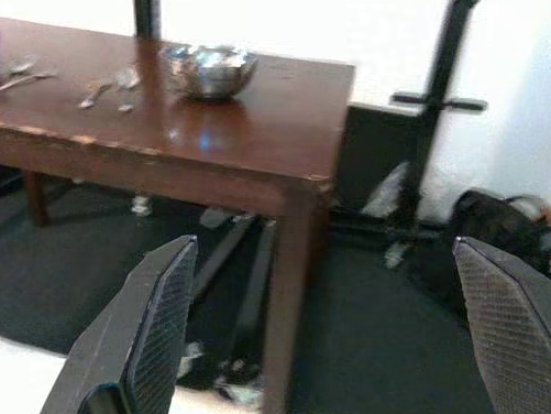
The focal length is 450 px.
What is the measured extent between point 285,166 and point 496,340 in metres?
0.45

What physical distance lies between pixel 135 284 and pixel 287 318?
0.56m

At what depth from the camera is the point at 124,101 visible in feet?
2.24

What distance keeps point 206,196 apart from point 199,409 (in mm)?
595

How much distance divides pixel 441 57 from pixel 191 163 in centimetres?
83.0

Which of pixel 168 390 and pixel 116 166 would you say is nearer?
pixel 168 390

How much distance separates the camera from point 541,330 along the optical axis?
7.6 centimetres

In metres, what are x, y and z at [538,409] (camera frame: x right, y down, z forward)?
(0.044, 0.034, 0.075)

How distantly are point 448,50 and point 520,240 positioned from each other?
1.657 ft

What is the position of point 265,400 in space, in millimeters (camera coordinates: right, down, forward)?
(-16, 313, 735)

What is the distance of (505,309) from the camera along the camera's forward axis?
8.7 centimetres

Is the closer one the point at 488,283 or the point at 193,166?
the point at 488,283

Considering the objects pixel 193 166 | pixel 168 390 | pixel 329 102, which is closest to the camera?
pixel 168 390

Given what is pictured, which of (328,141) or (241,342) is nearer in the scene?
(328,141)

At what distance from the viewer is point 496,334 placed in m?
0.09

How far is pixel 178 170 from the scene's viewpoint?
1.738 feet

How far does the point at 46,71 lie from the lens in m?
0.80

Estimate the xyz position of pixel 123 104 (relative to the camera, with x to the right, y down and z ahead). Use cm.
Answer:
(-23.2, -15.7, 67.5)

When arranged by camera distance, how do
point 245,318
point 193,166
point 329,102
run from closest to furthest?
point 193,166 → point 329,102 → point 245,318

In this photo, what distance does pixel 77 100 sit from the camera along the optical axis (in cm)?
67.8

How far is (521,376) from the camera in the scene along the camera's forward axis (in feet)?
0.26

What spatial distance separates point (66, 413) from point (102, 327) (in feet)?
0.05

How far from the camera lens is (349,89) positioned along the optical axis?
0.83 metres
